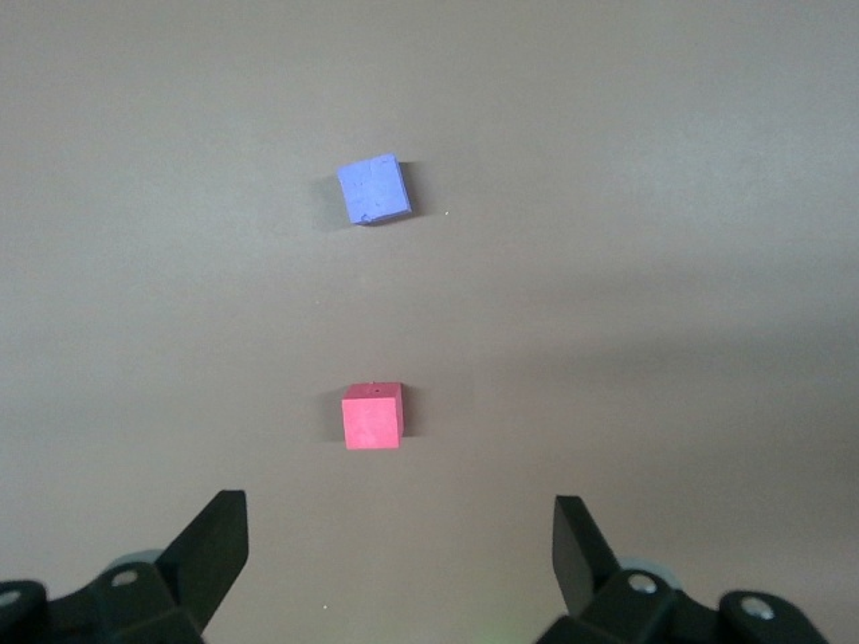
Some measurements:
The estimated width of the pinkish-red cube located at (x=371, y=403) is 6.4 centimetres.
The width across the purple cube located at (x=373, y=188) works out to 6.2 centimetres.
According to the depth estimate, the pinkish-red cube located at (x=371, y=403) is 57.4 centimetres from the camera.
